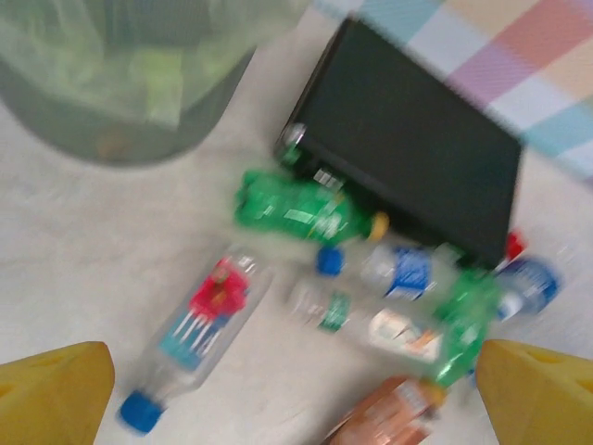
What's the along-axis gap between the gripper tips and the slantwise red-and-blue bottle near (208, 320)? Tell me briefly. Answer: 162 millimeters along the approach axis.
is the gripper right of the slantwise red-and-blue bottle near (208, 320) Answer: Yep.
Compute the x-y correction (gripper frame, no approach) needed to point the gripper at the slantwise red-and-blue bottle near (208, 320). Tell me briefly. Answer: Move 67 millimeters left and 127 millimeters down.
